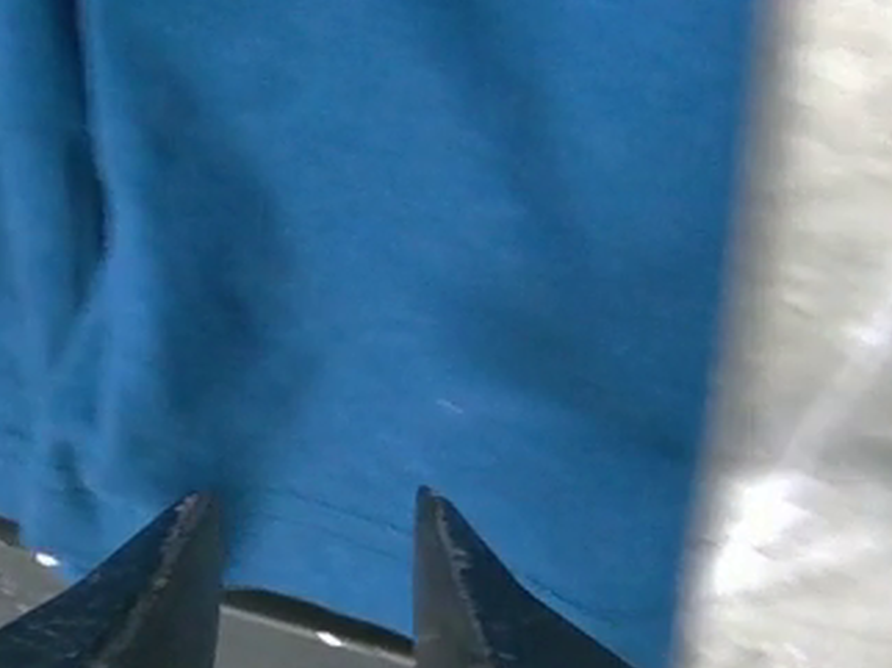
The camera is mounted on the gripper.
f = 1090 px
### what's the side-to-side gap from the fingers to the blue cloth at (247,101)
I need it in centimetres.
left by 1.2 centimeters

### Depth estimate for the blue cloth, please. I need it in centimetres.
17.2 centimeters

